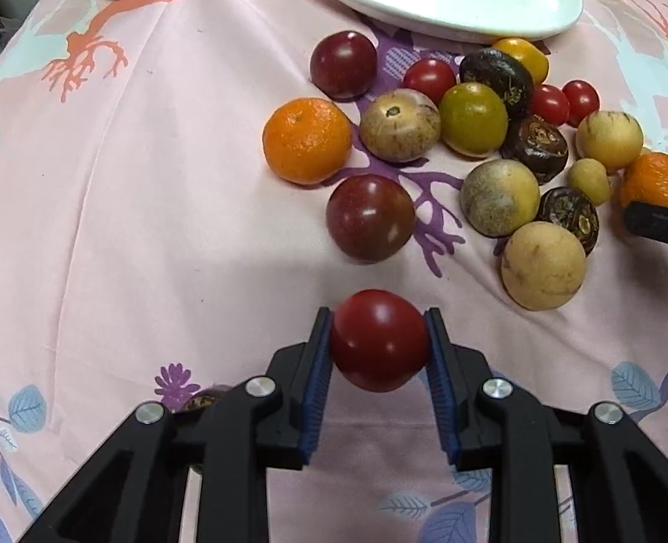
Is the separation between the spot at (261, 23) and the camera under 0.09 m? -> No.
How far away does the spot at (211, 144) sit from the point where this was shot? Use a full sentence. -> The spot at (211, 144) is at a depth of 0.198 m.
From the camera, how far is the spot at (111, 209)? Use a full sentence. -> The range from the camera to the spot at (111, 209) is 0.188 m.
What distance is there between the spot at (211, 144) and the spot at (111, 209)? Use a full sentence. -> A string stretched from the spot at (211, 144) to the spot at (111, 209) would measure 0.071 m.
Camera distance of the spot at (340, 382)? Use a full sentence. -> From the lens, the spot at (340, 382) is about 0.165 m away.
